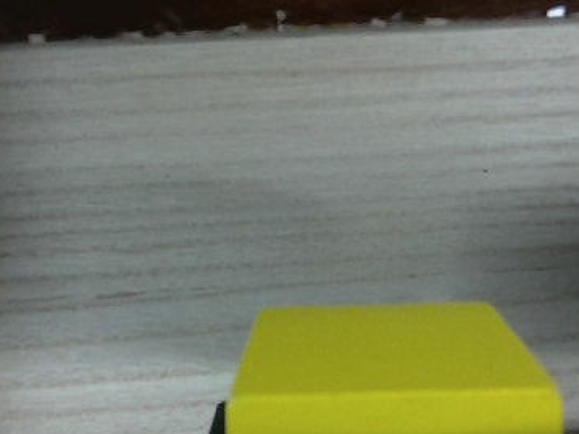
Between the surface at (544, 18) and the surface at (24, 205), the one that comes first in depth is the surface at (544, 18).
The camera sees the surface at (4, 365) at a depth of 0.240 metres.
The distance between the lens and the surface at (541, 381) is 0.116 metres.
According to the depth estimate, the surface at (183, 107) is 0.228 metres from the camera.
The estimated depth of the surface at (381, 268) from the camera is 0.233 metres.
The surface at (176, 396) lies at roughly 0.240 metres from the camera.
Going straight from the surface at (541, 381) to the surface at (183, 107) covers 0.145 metres.
